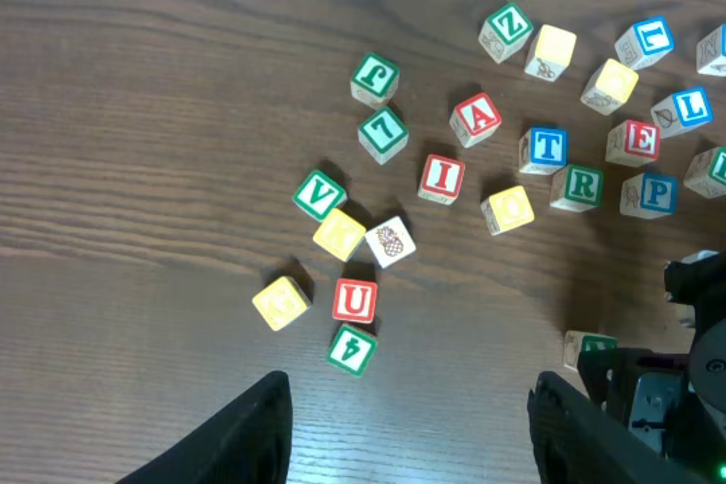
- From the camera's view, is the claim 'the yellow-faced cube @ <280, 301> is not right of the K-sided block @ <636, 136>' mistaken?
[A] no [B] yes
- A
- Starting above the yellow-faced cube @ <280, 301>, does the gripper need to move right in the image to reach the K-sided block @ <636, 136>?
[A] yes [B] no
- A
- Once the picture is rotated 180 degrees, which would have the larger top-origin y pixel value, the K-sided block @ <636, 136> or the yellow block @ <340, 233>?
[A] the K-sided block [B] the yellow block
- A
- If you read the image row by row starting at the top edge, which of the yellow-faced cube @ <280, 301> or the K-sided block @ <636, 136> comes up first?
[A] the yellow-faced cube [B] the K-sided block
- B
